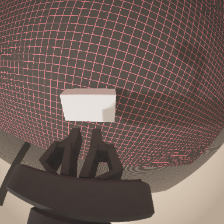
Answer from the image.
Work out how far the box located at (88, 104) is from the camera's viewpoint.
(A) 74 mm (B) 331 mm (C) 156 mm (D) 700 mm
(C) 156 mm
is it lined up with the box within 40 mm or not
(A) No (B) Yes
(B) Yes
